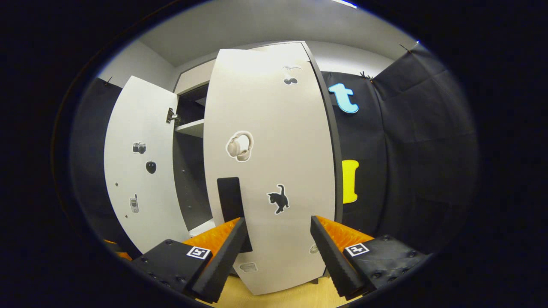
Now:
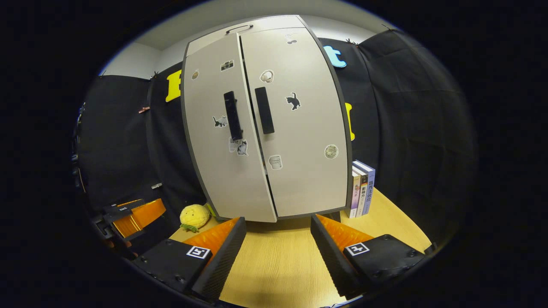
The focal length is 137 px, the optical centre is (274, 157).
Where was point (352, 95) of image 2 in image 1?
[360, 150]
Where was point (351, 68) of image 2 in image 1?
[363, 113]
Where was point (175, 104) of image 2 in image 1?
hidden
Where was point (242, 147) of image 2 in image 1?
hidden
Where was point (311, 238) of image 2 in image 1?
[280, 299]
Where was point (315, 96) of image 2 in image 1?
[304, 187]
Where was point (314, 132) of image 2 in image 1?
[293, 230]
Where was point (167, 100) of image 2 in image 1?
hidden
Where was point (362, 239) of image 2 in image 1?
on the gripper
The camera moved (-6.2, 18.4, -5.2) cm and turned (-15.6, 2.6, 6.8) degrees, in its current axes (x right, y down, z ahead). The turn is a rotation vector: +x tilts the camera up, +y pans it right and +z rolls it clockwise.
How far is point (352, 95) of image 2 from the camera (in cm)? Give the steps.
Same point in image 1: (360, 150)
Lens distortion: too large to triangulate
Depth ~ 76.9 cm
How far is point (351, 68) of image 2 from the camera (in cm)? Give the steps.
Same point in image 1: (363, 113)
Lens distortion: too large to triangulate
Depth ~ 71.3 cm
